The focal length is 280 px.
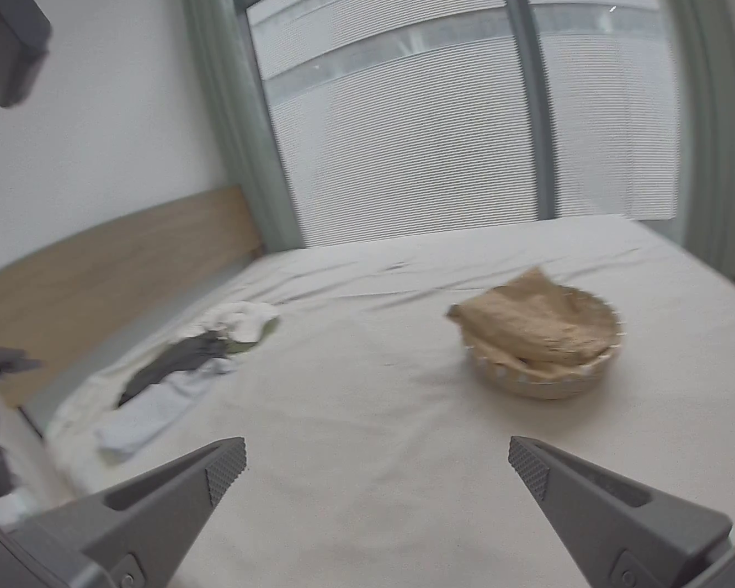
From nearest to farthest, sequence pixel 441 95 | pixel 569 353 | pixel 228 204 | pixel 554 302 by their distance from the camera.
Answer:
pixel 569 353 → pixel 554 302 → pixel 441 95 → pixel 228 204

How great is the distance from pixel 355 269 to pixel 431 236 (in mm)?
423

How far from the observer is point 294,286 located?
108.0cm

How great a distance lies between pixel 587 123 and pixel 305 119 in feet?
4.654

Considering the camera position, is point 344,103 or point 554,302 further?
point 344,103

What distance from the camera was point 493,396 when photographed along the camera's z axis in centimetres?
40.0

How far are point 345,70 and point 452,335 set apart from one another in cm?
143.7

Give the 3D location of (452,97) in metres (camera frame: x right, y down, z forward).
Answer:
(0.403, -0.944, 1.177)

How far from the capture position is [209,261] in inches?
52.16

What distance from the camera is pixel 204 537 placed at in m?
0.282

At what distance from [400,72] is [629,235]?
125.0 cm

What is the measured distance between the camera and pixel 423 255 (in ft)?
3.524

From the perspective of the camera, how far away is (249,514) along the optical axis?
313 millimetres

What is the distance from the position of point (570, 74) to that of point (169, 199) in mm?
1928

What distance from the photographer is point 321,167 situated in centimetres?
151.1

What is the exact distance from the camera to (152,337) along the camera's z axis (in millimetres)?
949

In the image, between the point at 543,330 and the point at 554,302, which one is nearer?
the point at 543,330

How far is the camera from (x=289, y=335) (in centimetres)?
75.0

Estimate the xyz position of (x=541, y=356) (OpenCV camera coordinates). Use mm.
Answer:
(227, 81, 331)

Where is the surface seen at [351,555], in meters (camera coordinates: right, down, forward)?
(-0.020, 0.291, 0.249)

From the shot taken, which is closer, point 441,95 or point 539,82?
point 539,82

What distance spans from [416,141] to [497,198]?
0.500m

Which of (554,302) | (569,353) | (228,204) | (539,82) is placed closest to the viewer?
(569,353)
